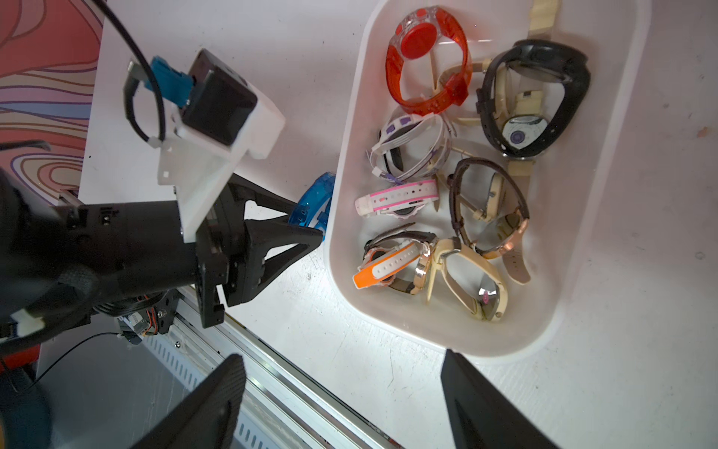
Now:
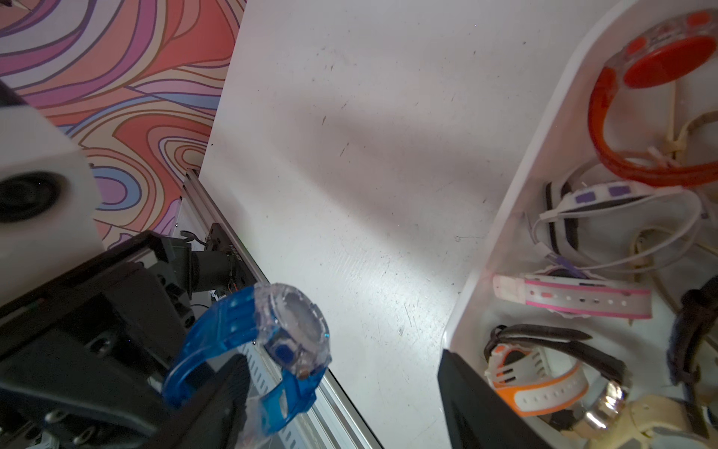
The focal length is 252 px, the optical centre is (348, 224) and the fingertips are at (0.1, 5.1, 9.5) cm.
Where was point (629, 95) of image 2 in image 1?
[410, 65]
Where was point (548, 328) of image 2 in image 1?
[394, 228]
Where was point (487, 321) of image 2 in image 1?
[363, 240]
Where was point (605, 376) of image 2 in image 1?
[421, 241]
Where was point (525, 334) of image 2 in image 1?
[382, 237]
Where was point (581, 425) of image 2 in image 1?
[416, 279]
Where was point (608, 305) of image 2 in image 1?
[413, 193]
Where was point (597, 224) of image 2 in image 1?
[411, 152]
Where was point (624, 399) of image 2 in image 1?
[431, 251]
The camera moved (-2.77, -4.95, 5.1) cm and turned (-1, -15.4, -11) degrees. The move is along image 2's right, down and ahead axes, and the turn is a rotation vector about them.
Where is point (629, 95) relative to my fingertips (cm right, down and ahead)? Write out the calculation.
In image 1: (410, 65)
Lens distortion: small
With the camera's turn undone = (410, 65) rotated by (1, 15.4, 11) degrees = (526, 61)
Disparity in x = 526 - 629 = -103 px
Pixels from centre = 526 - 348 = 178 px
Depth = (focal length · move right - pixels from centre · move ahead) / disparity = (252 · (-2.77) - 178 · 5.1) / (-103) = (-698.04 - 907.8) / (-103) = -1605.84 / (-103) = 15.6 cm
Right of the camera ≈ 17.5 cm
Down from the camera ≈ -7.4 cm
Offset = (right, down, depth) - fingertips = (17.5, -7.4, 15.6) - (0.1, 5.1, 9.5) = (17.4, -12.5, 6.1) cm
Between the fingers? no
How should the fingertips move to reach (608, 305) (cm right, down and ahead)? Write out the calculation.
In image 1: (413, 193)
Lens distortion: small
With the camera's turn undone = (413, 193) rotated by (1, 15.4, 11) degrees = (499, 206)
Disparity in x = 499 - 608 = -109 px
Pixels from centre = 499 - 348 = 151 px
Depth = (focal length · move right - pixels from centre · move ahead) / disparity = (252 · (-2.77) - 151 · 5.1) / (-109) = (-698.04 - 770.1) / (-109) = -1468.14 / (-109) = 13.5 cm
Right of the camera ≈ 14.1 cm
Down from the camera ≈ 4.1 cm
Offset = (right, down, depth) - fingertips = (14.1, 4.1, 13.5) - (0.1, 5.1, 9.5) = (14.0, -1.0, 4.0) cm
Between the fingers? no
